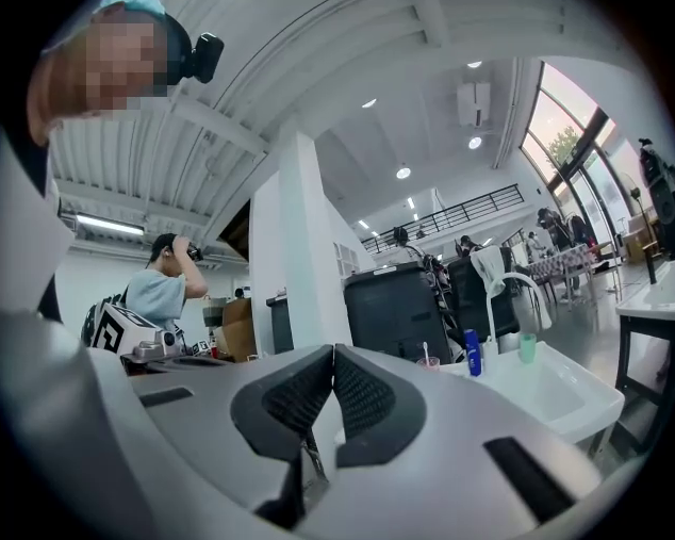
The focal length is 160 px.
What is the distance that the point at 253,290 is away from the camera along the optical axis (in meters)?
1.460

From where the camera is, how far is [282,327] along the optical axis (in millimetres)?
1162

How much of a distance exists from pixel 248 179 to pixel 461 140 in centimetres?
639.8

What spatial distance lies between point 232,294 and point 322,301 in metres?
3.685

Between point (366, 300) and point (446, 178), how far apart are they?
654.1 centimetres

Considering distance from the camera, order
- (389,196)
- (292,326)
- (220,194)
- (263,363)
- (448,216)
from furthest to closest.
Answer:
(389,196)
(448,216)
(220,194)
(292,326)
(263,363)

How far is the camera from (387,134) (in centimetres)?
368.5

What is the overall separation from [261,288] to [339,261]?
4.042 feet

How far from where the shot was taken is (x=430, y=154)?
4326 millimetres

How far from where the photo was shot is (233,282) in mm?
3569

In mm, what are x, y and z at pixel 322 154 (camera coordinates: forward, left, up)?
(4150, 463, 3416)

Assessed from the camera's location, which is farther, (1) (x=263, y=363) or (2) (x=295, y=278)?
(2) (x=295, y=278)

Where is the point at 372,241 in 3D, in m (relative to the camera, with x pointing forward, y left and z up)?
(6.845, -1.508, 1.253)

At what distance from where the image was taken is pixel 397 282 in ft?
2.970

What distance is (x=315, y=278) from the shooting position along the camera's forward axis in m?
0.753

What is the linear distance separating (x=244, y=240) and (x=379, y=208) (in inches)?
213.57

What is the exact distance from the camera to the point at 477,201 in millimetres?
4361

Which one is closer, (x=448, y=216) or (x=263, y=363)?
(x=263, y=363)

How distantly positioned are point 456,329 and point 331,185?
5768 mm

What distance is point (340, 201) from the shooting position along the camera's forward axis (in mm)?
6316

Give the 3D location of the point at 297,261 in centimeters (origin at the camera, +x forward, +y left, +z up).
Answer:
(82.2, 20.8, 4.4)

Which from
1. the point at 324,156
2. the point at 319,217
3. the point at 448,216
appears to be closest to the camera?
the point at 319,217

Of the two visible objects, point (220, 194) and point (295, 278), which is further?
point (220, 194)
